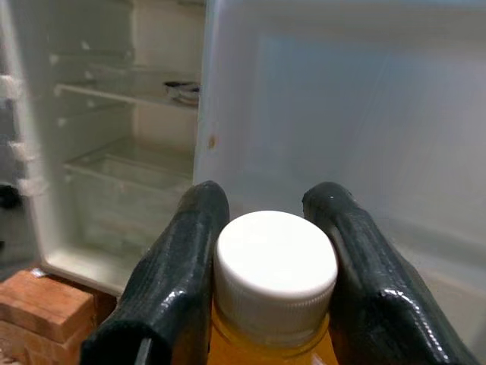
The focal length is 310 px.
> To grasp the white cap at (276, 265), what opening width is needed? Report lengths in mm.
25mm.
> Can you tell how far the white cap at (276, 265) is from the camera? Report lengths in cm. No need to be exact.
6cm.
